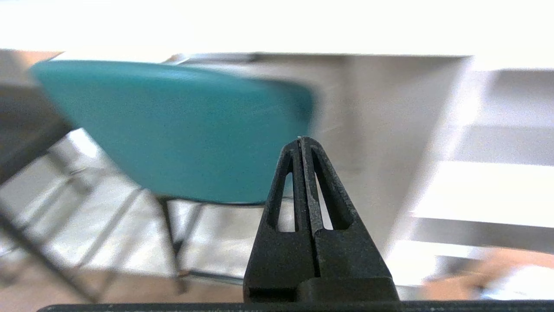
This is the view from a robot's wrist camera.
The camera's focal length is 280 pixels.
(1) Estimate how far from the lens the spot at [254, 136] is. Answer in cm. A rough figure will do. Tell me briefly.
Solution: 39 cm from the camera.
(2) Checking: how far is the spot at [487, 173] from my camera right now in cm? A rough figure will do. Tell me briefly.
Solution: Roughly 66 cm from the viewpoint.
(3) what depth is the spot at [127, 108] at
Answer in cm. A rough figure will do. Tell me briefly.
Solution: 38 cm.
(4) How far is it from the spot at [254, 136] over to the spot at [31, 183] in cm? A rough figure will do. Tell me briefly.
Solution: 138 cm
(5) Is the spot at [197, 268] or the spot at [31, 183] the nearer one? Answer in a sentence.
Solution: That would be the spot at [197, 268].
